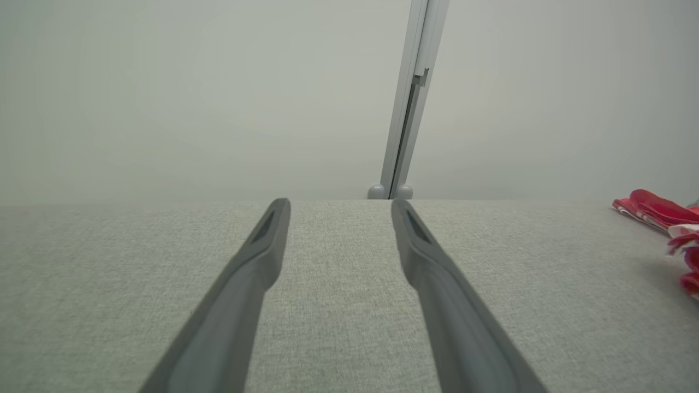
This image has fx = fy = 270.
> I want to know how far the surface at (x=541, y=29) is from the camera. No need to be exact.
52 cm
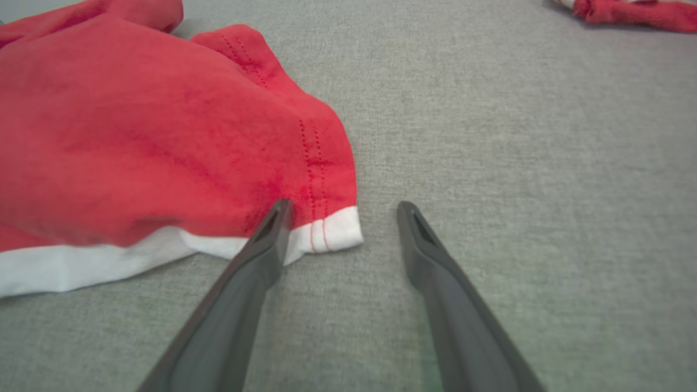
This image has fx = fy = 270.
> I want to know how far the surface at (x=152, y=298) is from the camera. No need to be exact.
9 cm
